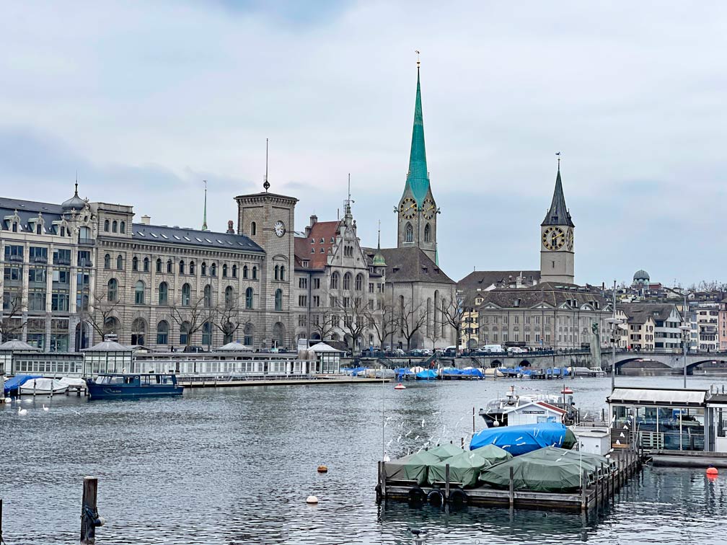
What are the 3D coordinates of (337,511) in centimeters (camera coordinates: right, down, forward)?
(-109, 1015, 5391)

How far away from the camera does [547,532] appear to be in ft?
162

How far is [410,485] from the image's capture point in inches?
2173

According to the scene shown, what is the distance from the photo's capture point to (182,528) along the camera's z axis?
165 feet

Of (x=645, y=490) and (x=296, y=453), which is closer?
(x=645, y=490)

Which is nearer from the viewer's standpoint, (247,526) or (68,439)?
(247,526)

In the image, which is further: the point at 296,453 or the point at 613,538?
the point at 296,453

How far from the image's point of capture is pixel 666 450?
67.4 meters

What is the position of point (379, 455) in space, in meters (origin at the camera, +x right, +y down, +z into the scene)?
(0.93, 10.48, 72.50)

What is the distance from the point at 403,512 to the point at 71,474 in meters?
19.6

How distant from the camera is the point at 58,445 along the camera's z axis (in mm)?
76000

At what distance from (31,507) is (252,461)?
60.0 ft

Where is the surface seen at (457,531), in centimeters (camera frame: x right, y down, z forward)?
(367, 1010, 4947)

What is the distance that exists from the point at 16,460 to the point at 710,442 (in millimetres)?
37075

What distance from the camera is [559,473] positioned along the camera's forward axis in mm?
53469

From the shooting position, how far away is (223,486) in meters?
60.8

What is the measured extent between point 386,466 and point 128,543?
13355mm

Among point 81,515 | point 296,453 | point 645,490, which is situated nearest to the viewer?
point 81,515

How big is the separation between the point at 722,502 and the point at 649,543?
31.0ft

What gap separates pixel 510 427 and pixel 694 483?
31.9 feet

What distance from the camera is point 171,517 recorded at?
5228 cm

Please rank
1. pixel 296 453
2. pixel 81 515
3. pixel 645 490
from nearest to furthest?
pixel 81 515 → pixel 645 490 → pixel 296 453

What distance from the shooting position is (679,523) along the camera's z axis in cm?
5216
